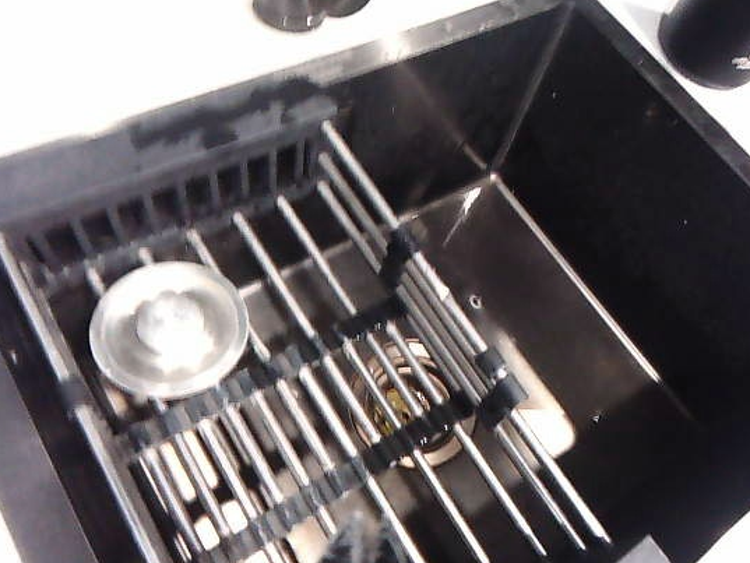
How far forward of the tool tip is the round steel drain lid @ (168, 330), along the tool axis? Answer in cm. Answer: 24.5
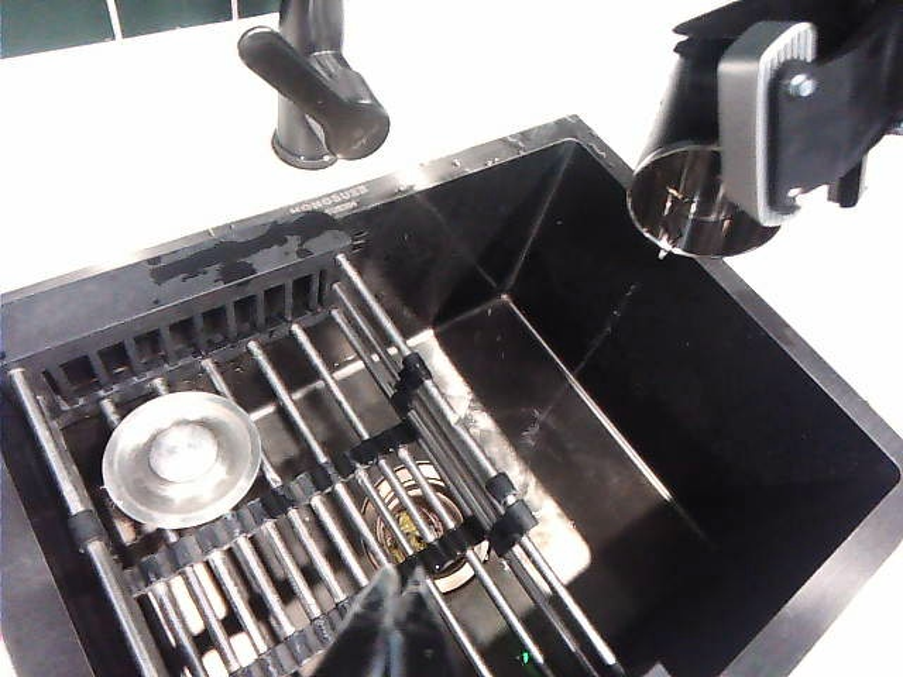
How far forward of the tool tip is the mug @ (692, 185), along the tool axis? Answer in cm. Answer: 30.8
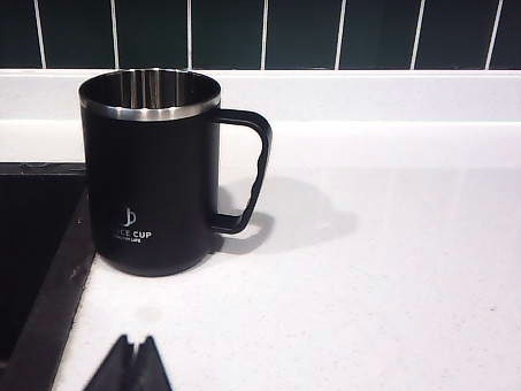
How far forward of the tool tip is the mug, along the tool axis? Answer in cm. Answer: 18.0
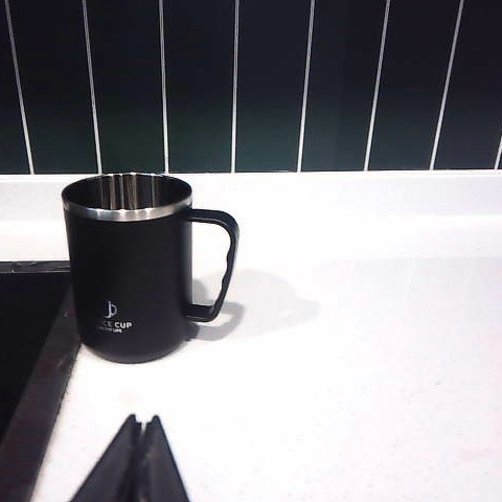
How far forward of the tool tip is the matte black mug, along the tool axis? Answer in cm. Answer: 17.9
